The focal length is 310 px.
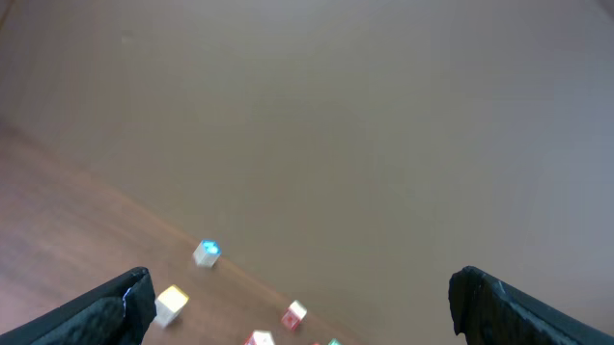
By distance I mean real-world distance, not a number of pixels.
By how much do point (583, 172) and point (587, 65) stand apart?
0.19 metres

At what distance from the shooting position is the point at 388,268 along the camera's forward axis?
24.28 inches

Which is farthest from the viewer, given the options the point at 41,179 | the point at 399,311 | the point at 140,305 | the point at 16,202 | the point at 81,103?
the point at 399,311

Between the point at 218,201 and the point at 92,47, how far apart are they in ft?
1.11

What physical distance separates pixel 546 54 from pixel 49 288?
2.572ft

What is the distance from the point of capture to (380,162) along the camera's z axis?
1.862 ft

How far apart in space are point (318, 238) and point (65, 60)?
1.787 feet

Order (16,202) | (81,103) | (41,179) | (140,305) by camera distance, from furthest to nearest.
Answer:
(81,103) > (41,179) > (16,202) > (140,305)

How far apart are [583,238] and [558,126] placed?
23.4cm

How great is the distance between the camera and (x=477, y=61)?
0.52 meters

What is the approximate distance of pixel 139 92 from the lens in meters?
0.54

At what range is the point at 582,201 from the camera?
1.910 ft

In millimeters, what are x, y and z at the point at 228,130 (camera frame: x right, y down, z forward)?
(-140, -75, 557)

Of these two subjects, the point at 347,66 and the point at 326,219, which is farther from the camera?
the point at 326,219

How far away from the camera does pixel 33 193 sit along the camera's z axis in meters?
0.46

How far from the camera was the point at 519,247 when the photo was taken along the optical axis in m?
0.60

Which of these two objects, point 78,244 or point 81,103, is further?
point 81,103

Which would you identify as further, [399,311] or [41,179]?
[399,311]

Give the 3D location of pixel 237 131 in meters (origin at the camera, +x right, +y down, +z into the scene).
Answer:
(-0.124, -0.073, 0.557)

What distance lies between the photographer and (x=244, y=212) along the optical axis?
592 millimetres

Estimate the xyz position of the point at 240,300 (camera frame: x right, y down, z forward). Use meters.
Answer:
(-0.114, 0.220, 0.536)

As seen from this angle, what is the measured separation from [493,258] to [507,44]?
396 mm

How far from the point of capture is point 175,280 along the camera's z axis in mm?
479
